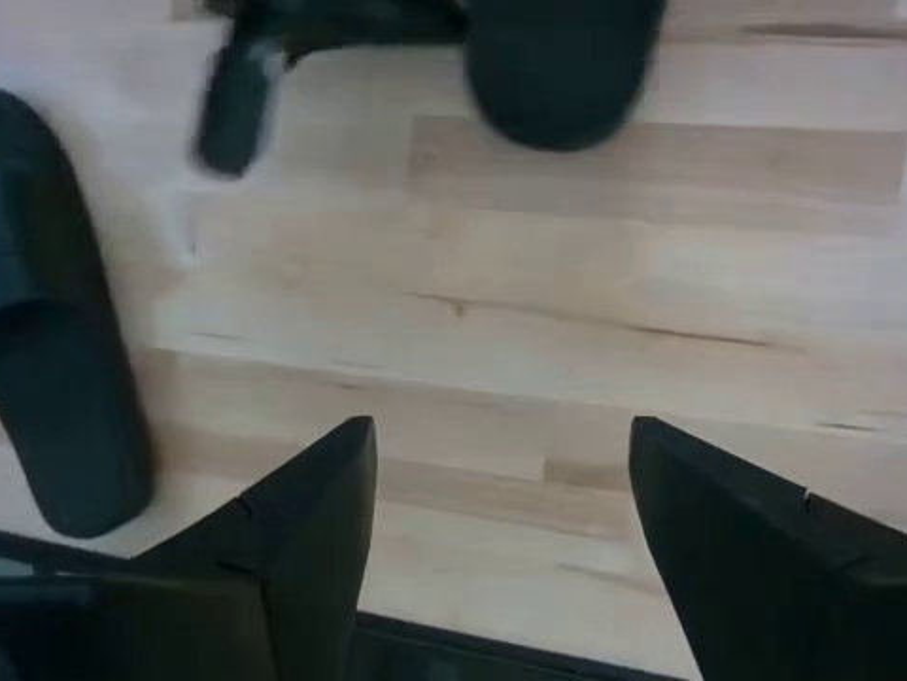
Tell me how far into the scene the black slide at 2,261 sits, measured from the camera.
Maybe 30.6 centimeters.
Relative to the TCP, is the black slide at 2,261 off to the right? True or false?
False
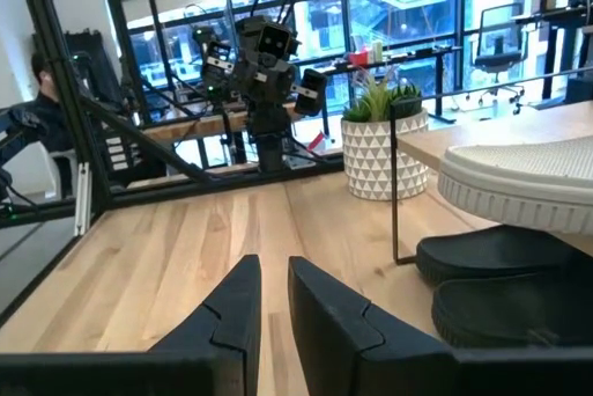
Tell me how far into the scene the black slide at 501,250 sits, measured from the camera.
Maybe 36.5 centimeters.
Relative to the TCP, is the black slide at 501,250 off to the right? True or false?
True
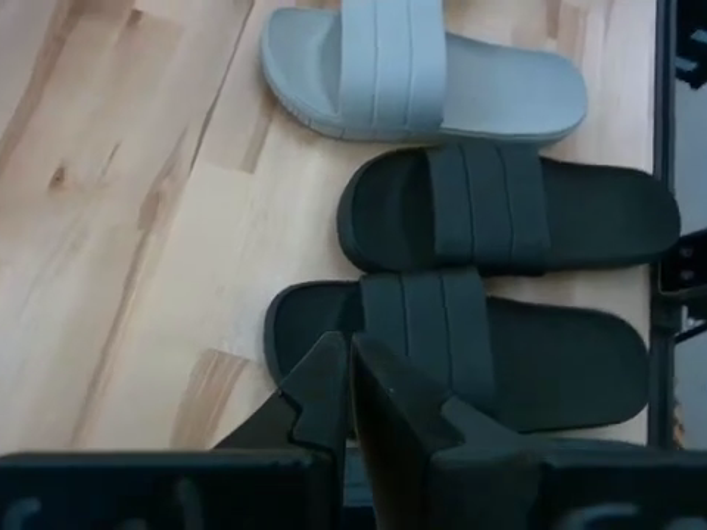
Tell me how far into the scene the light grey slide at 379,78 sits, measured from the camera.
Maybe 32.2 centimeters.
Relative to the TCP, is the black slide at 497,208 off to the right? True or false?
True
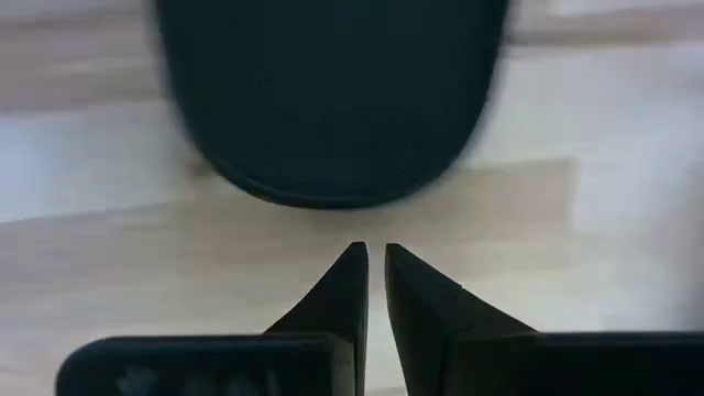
Tell me how far into the scene the black slide at 331,88 sits, measured from the camera.
Maybe 11.1 centimeters.
Relative to the TCP, is the black slide at 331,88 off to the right? True or false?
False
